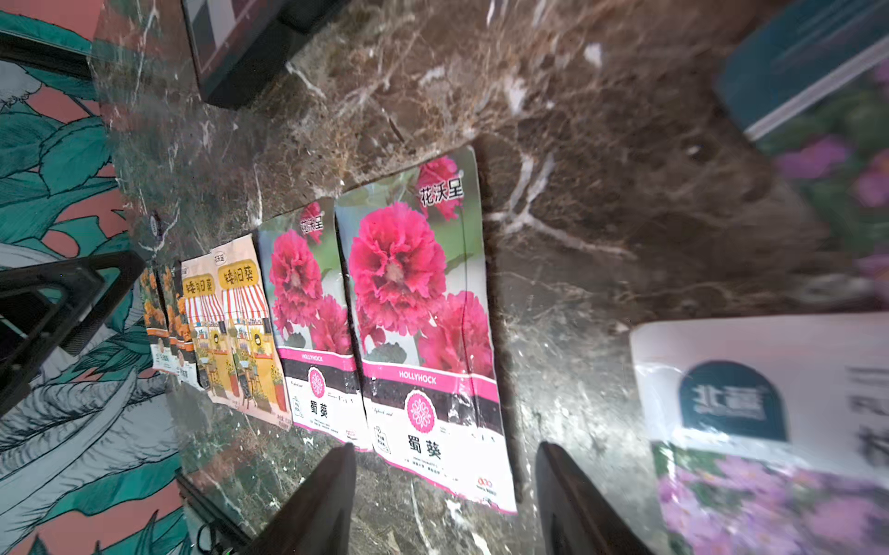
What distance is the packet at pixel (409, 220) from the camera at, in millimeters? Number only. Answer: 172
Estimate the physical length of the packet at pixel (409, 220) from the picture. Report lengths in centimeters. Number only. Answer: 17.3
